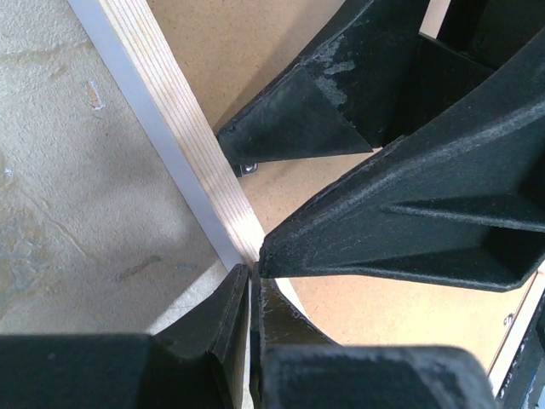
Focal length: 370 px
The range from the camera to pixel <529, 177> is 10.0cm.
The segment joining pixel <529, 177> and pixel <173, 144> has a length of 10.9cm.
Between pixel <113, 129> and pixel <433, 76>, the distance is 11.9cm.
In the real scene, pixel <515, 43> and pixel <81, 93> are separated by 13.9cm, point to point.
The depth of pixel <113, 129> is 12.9cm.
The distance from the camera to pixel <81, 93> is 12.1cm.
